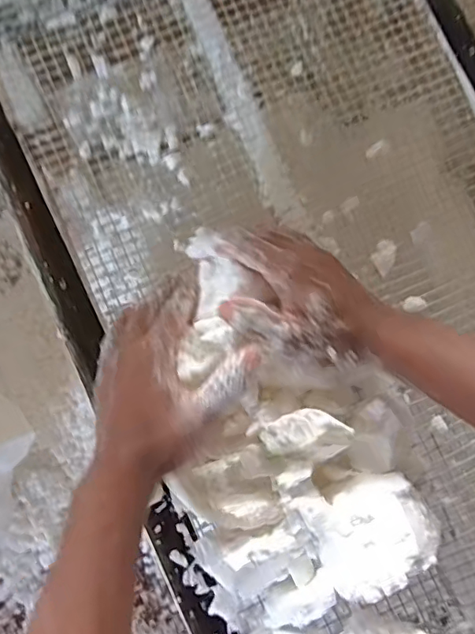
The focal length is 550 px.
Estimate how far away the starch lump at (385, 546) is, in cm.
39.6
